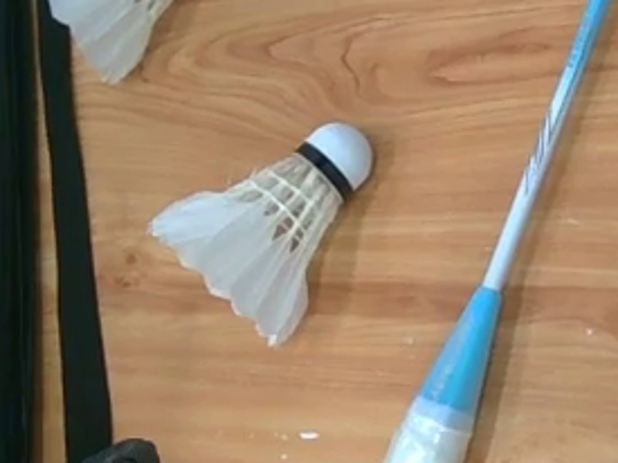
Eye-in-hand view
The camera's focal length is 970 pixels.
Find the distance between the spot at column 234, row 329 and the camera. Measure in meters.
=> 0.400 meters.
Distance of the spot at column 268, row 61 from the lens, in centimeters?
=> 43.1 centimeters.
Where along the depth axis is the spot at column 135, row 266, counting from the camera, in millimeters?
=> 438 millimeters.
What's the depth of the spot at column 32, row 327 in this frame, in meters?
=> 0.455 meters.
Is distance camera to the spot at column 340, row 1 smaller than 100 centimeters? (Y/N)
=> Y.
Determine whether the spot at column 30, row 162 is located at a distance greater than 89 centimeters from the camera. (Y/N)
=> N.
